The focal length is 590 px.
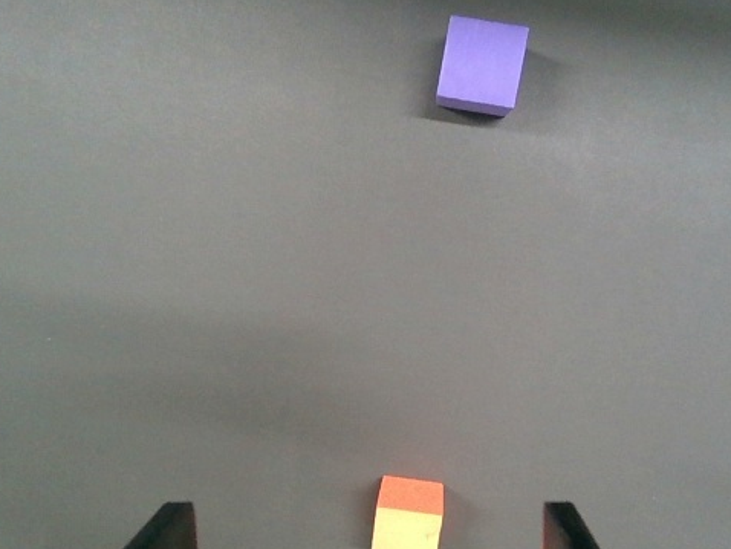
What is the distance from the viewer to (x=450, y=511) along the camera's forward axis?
57.3 cm

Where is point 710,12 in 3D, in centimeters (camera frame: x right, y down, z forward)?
(28.7, -21.7, 48.8)

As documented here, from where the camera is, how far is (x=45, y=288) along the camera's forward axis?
1.943 feet

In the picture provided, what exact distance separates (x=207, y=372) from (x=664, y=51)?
1.655ft

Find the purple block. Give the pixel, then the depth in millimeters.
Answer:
(485, 64), 471 millimeters

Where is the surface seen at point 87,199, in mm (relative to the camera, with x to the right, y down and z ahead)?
(-260, -70, 574)

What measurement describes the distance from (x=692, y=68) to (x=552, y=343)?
0.26 metres

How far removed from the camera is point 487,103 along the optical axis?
47.8 centimetres

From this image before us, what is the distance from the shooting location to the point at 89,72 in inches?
21.96

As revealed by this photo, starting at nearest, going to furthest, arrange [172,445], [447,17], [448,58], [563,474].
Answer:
1. [448,58]
2. [447,17]
3. [563,474]
4. [172,445]

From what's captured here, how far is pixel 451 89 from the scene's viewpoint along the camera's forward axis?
48.0 centimetres

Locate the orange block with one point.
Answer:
(410, 528)

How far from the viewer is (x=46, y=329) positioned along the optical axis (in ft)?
1.96

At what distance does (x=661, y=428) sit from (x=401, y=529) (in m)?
0.26

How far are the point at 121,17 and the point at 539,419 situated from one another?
52.8 cm

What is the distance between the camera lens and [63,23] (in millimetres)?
555

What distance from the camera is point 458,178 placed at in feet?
1.74

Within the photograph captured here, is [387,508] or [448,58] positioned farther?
[387,508]

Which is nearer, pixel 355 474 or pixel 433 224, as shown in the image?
pixel 433 224
